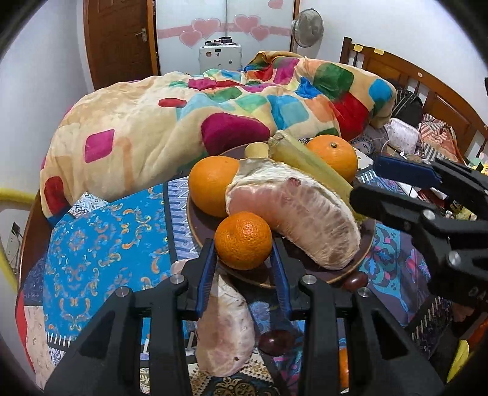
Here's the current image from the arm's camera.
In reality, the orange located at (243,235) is 34mm wide.
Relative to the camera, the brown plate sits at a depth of 164mm.
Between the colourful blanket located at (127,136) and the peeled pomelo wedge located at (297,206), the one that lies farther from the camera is the colourful blanket.
